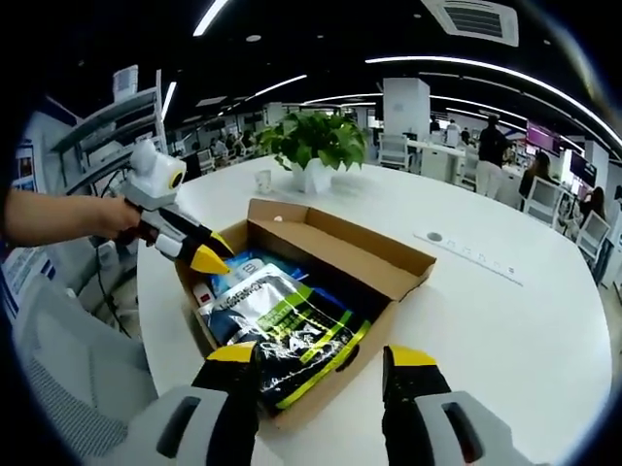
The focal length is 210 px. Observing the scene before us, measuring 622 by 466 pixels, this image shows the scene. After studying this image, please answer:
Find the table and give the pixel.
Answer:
[506,329]

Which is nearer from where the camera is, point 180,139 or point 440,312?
point 440,312

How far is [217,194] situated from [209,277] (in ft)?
2.170

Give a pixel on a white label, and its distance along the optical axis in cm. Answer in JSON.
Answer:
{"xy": [250, 267], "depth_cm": 32.1}

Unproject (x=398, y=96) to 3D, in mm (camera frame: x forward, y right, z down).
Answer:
(3874, 2017, -3908)

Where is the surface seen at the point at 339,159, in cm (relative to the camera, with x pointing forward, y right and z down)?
(62.7, 6.5, -29.5)

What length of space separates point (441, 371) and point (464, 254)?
28.4 centimetres

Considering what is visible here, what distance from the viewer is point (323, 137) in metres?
0.565

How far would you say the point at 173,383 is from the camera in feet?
0.585

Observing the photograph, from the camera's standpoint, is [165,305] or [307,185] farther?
[307,185]

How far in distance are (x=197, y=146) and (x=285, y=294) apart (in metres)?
6.589

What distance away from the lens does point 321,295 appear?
22.2cm

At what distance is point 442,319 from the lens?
0.825ft

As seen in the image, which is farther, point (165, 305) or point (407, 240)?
point (407, 240)

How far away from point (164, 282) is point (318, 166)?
1.872 ft

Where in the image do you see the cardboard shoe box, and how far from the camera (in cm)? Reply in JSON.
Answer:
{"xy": [321, 393], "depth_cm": 13.8}

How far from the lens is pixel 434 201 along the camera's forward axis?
624 millimetres

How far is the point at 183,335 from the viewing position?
0.813 feet

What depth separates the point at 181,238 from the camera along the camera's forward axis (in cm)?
19.9

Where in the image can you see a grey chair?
(58, 360)

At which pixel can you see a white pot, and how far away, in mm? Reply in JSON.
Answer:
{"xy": [313, 178], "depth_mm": 672}

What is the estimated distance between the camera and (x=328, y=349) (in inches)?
6.58
